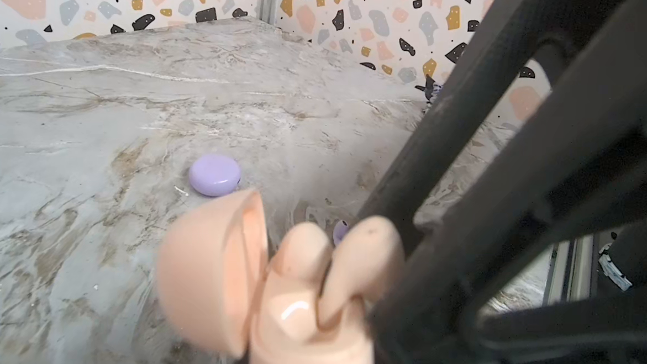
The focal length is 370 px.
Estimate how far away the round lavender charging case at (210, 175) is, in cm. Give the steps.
Physical size: about 4.8 cm
Edge pixels: (189, 175), (240, 175)
Size in the image = 240 - 189 = 51 px
Distance from the camera = focal length * physical size / size in the image = 370 * 4.8 / 51 = 34.8 cm
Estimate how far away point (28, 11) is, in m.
0.56
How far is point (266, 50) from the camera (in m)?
0.72
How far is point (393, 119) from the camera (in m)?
0.57
